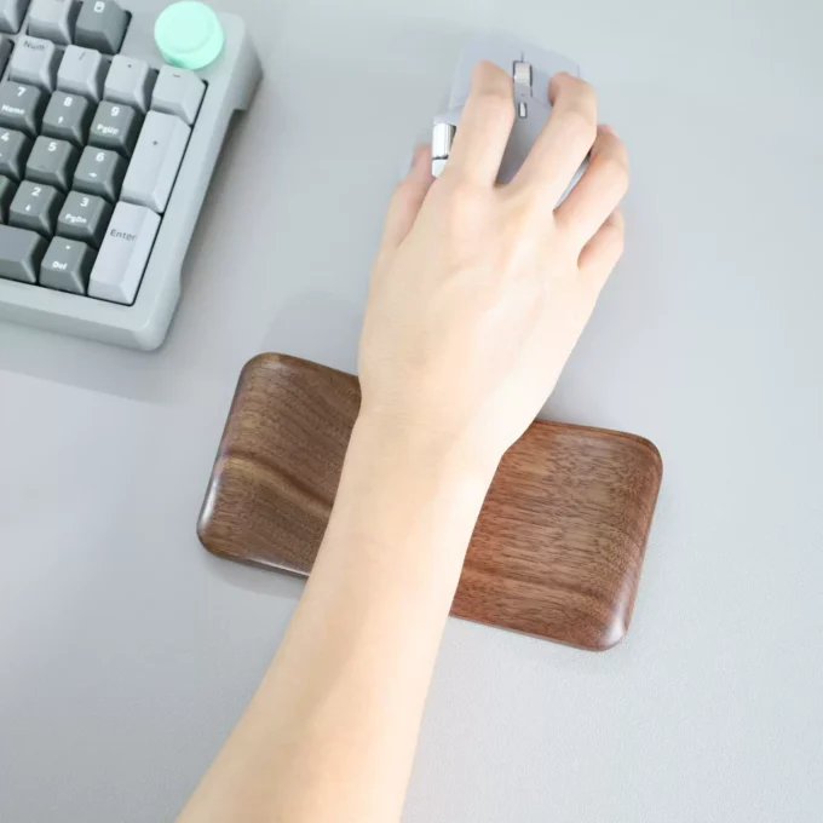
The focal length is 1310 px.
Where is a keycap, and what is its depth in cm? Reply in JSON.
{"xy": [155, 161], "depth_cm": 50.5}
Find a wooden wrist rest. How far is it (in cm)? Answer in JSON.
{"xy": [521, 525], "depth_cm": 48.2}
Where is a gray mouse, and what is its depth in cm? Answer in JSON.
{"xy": [524, 102], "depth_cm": 50.1}
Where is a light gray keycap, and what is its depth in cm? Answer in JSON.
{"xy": [124, 254], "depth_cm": 49.7}
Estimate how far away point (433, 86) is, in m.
0.555
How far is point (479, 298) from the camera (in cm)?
46.7
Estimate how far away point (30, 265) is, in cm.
49.4
